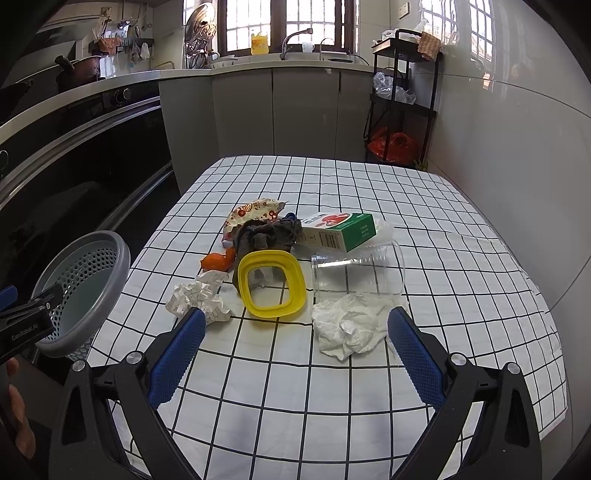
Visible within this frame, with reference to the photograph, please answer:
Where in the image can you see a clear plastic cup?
(358, 271)

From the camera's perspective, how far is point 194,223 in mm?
369

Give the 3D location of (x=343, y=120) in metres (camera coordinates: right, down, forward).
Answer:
(0.254, -0.721, 1.073)

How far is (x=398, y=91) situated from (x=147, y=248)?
998 millimetres

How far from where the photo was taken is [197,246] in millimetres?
325

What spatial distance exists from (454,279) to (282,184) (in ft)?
1.243

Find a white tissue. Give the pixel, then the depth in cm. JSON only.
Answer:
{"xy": [351, 325], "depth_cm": 19.7}

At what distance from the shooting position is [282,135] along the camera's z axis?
1.170 metres

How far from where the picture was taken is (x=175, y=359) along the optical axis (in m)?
0.074

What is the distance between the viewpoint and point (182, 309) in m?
0.199

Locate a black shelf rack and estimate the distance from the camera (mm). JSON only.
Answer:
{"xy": [421, 110], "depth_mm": 683}

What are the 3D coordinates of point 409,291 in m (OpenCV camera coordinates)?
(0.143, 0.051, 0.262)

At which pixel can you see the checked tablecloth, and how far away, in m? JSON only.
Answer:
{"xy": [369, 387], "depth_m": 0.176}

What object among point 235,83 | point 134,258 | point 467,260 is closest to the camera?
point 467,260

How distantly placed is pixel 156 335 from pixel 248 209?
0.214m

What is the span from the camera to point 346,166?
0.547m

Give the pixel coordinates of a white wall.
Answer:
(517, 166)

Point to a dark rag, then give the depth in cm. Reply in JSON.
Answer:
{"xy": [267, 234], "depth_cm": 28.4}

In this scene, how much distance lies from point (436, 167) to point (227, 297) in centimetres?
90.2

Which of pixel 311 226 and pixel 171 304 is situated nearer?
pixel 171 304

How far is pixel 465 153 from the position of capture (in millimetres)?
540

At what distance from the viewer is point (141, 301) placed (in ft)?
0.804

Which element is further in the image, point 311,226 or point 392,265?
point 392,265
